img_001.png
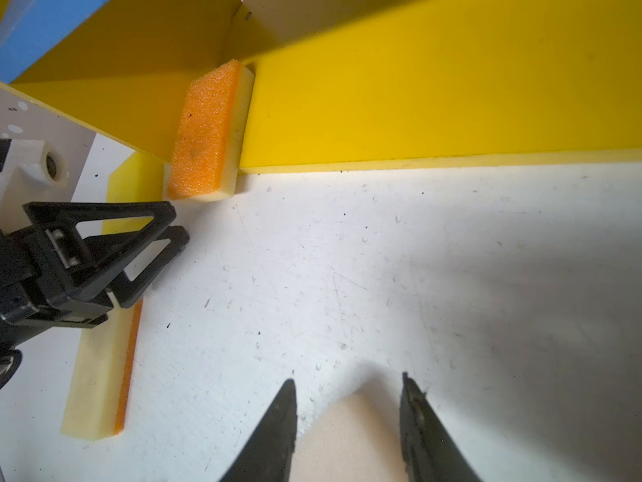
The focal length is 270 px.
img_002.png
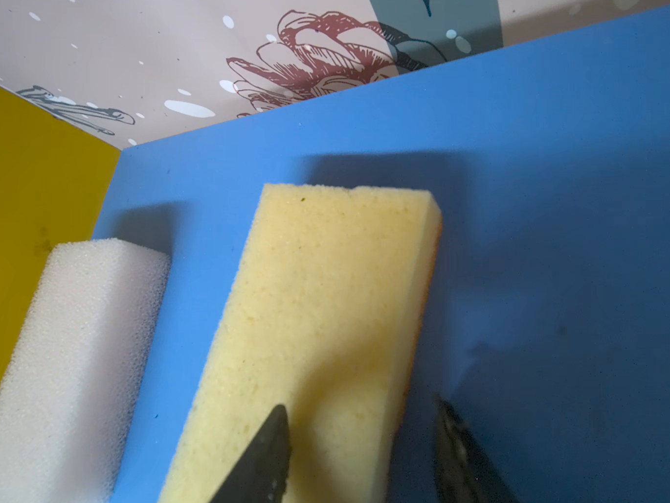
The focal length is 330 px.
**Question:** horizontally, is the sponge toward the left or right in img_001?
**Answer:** left

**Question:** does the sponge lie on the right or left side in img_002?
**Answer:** left

